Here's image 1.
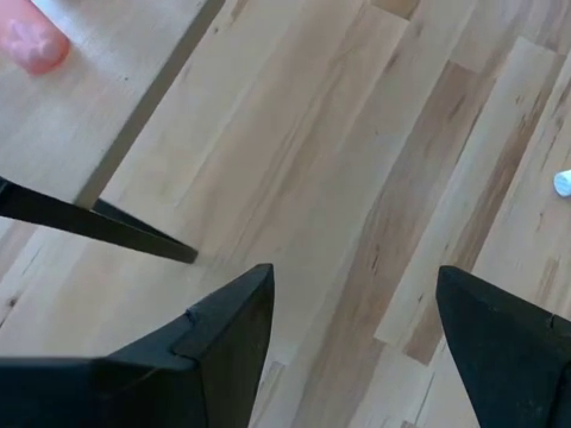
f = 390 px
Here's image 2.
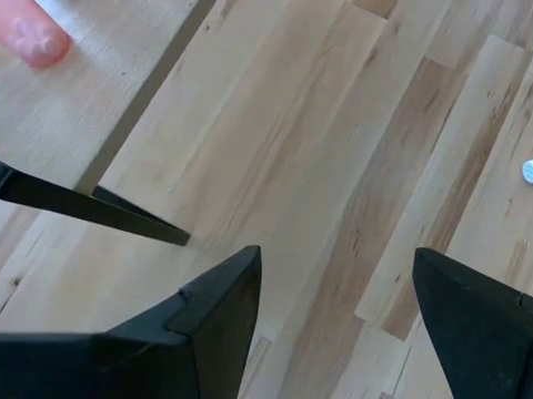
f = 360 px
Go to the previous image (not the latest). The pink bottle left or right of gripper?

left

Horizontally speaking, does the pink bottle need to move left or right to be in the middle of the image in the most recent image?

right

